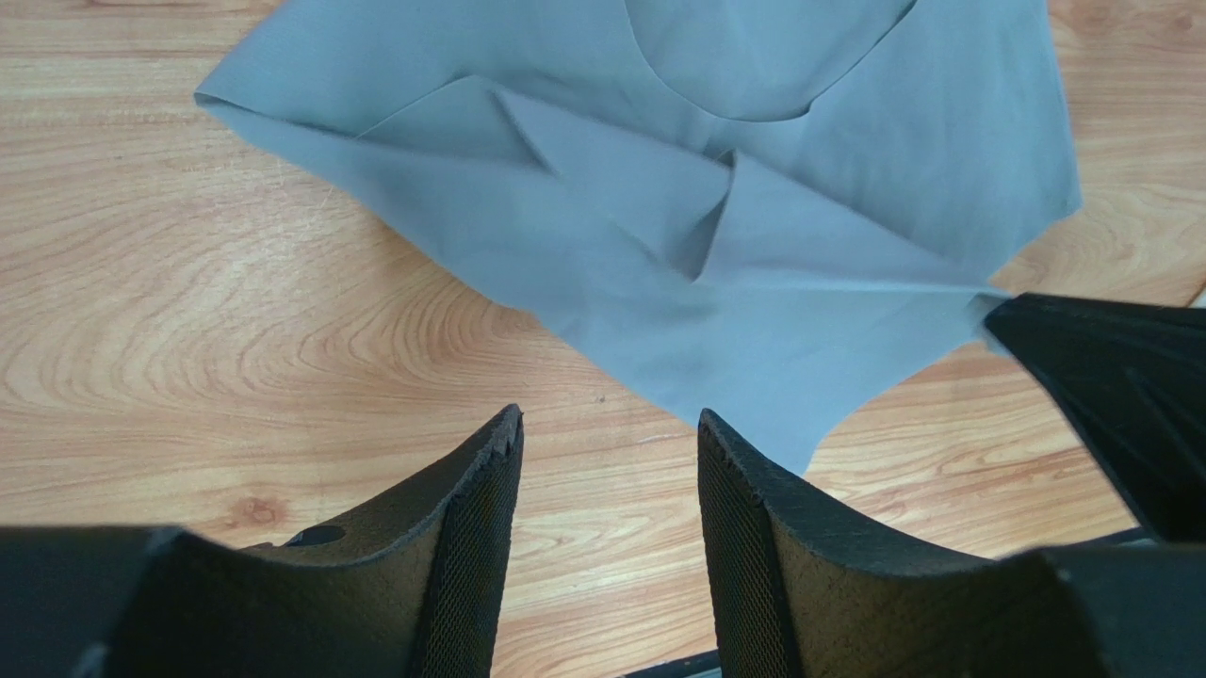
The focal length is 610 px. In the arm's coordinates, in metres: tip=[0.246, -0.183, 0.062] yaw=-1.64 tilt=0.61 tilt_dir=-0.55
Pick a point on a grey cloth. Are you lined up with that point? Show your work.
Grey cloth: at (679, 212)
Where the gripper would land if lowered straight down: (556, 348)
Gap right in the image: about 0.037 m
Gap up in the image: about 0.044 m
Image right, in the arm's axes = (cos(yaw), sin(yaw)) = (cos(-1.64), sin(-1.64)) = (-0.069, -0.998)
Image up, in the arm's axes = (-sin(yaw), cos(yaw)) = (0.998, -0.069)
Move = gap right * image right + gap up * image up = 0.037 * (-0.069, -0.998) + 0.044 * (0.998, -0.069) = (0.041, -0.040) m
New position = tip + move = (0.246, -0.183) + (0.041, -0.040) = (0.287, -0.223) m
Distance to move = sqrt(0.041^2 + (-0.040)^2) = 0.057 m
Lined up (within 0.02 m)? 0.057 >= 0.02, so no
